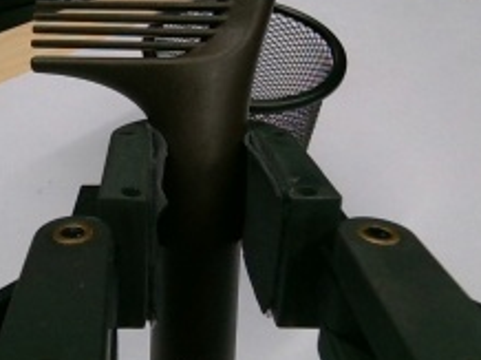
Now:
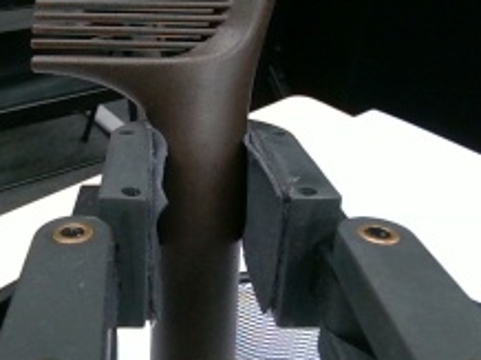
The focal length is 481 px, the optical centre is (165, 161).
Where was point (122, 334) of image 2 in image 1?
[110, 106]
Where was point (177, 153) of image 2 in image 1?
moved
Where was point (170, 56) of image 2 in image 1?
moved
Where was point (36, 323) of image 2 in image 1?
on the gripper
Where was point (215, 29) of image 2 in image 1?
moved
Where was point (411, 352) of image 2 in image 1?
on the gripper
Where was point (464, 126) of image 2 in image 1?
out of view
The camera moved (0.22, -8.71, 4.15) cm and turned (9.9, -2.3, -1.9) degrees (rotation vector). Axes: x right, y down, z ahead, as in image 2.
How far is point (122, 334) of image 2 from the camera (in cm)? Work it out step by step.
In image 1: (110, 106)
Lens distortion: small
Corrected for the turn = (110, 106) rotated by (-9.9, 2.3, 1.9) degrees = (130, 188)
Parallax in y = 188 − 334 = -146 px
Pixels from centre = 188 − 161 = 27 px
Depth = (focal length × move down − pixels from centre × move ahead) / parallax = (481 × (-8.71) − 27 × 4.15) / (-146) = (-4189.51 − 112.05) / (-146) = -4301.56 / (-146) = 29.5 cm
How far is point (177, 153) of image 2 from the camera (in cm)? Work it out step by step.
In image 1: it moved, so can't triangulate
Depth by eye ≈ 10.1 cm
